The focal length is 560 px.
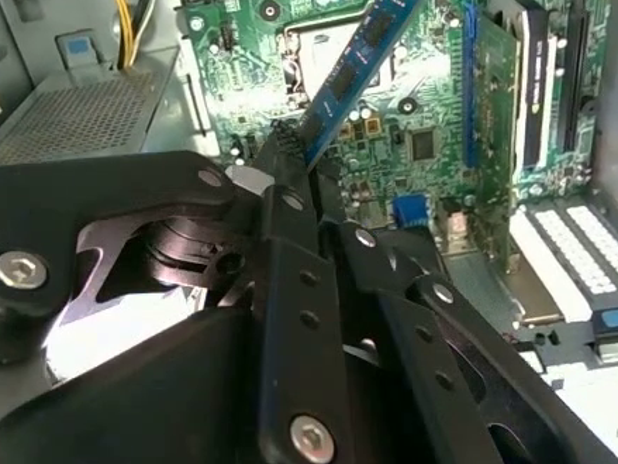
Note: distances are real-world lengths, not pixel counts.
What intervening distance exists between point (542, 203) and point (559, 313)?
11.1 cm

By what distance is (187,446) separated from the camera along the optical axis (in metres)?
0.06

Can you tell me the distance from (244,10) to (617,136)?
0.24 metres

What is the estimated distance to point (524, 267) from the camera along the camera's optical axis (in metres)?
0.35

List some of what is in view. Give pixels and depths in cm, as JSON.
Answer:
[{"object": "motherboard", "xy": [269, 26], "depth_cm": 32.0}, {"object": "upright expansion card", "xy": [494, 96], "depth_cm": 30.8}, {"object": "ram", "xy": [382, 26], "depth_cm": 15.4}]

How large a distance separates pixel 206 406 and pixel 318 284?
1.24 inches

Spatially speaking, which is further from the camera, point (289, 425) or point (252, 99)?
point (252, 99)

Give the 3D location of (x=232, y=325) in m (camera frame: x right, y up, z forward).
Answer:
(-0.012, -0.014, 0.085)

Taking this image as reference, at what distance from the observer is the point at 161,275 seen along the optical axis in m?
0.11

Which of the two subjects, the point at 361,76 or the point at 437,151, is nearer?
the point at 361,76

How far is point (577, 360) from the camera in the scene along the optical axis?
294mm

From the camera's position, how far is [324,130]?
0.510 ft

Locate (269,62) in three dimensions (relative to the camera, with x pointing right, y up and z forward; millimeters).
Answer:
(-24, 102, 332)

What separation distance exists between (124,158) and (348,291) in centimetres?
4.9

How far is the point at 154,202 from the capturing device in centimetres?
9.7

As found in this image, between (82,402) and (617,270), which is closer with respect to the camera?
(82,402)

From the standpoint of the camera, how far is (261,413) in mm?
64

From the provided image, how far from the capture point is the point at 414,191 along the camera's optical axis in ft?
1.29
